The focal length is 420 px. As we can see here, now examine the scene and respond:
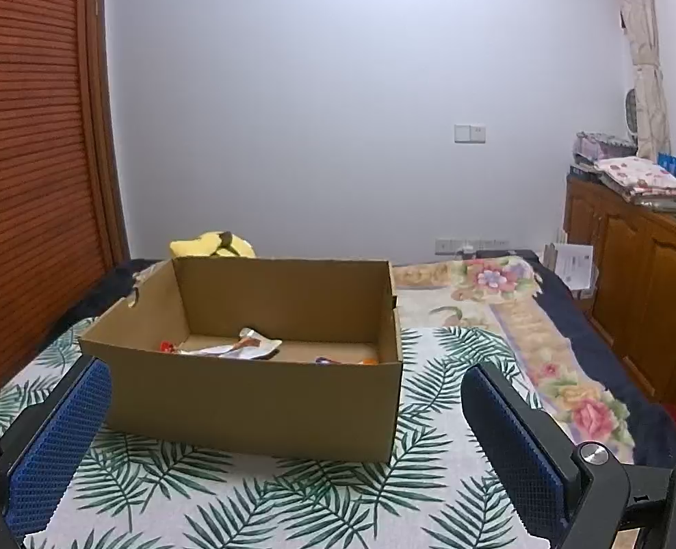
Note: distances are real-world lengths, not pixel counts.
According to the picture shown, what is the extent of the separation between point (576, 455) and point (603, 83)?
2560 mm

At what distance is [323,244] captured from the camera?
2.337 metres

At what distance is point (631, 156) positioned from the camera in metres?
1.625

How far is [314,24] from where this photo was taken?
6.126 feet

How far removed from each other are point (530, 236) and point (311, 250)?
1271mm

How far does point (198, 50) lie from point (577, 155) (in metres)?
2.151

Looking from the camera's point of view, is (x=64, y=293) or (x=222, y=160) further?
(x=222, y=160)

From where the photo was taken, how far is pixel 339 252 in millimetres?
2353

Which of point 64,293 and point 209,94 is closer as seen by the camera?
point 64,293

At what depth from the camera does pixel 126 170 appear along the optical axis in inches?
87.20

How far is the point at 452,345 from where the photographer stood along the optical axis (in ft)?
1.918

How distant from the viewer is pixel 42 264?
0.959m

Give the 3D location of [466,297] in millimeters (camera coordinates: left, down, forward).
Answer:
(-423, 79, 1335)

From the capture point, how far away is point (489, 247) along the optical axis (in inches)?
89.45

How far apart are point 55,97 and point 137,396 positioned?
106.0 centimetres

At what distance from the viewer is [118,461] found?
363 mm

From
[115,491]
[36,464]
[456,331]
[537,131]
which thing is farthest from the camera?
[537,131]

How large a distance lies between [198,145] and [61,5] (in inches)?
50.25

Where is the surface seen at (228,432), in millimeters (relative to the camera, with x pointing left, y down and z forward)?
(103, 157, 383)

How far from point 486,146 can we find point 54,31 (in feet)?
6.607

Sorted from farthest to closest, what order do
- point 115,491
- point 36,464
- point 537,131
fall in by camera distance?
point 537,131, point 115,491, point 36,464

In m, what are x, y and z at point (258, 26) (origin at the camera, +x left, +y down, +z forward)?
(0.386, -1.282, 1.880)
